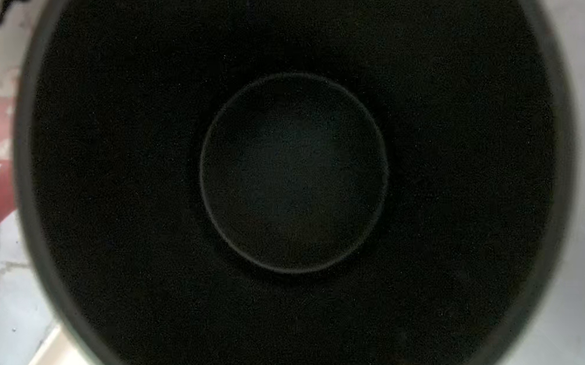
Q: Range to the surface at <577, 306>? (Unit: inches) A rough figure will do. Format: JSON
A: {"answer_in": 6}
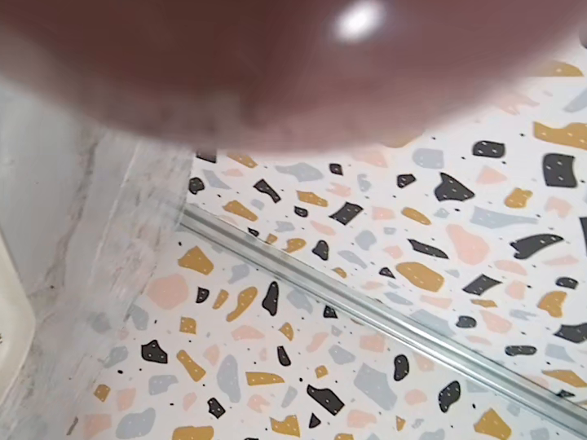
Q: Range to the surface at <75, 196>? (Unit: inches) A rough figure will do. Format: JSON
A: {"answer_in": 12}
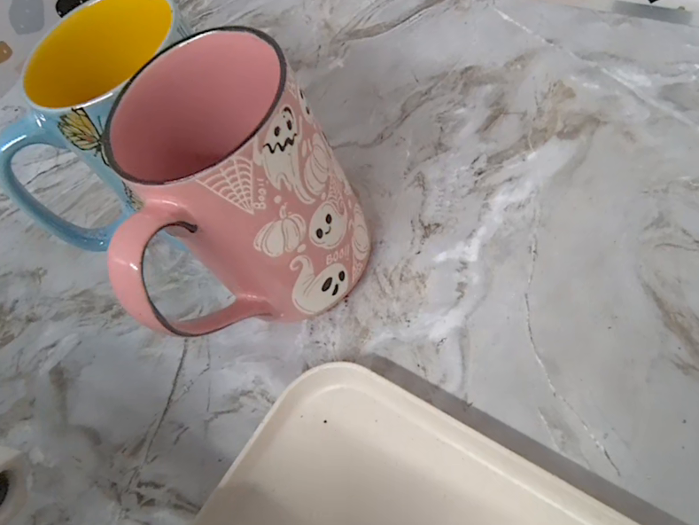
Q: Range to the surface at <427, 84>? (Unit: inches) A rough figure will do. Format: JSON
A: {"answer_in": 17}
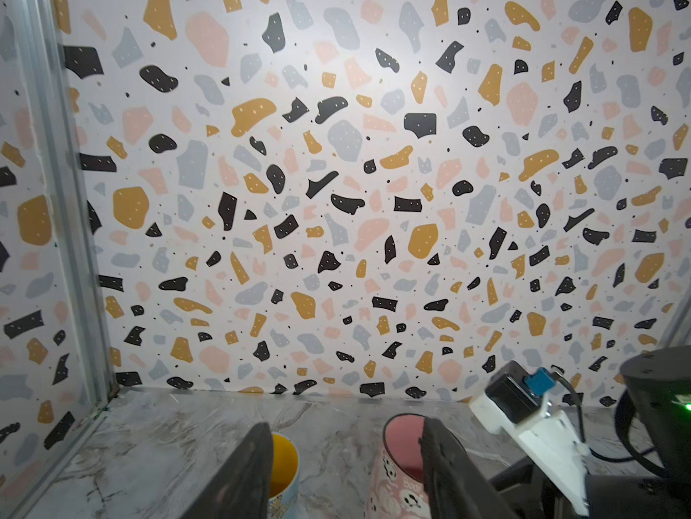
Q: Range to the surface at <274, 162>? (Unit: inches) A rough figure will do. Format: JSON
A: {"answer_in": 19}
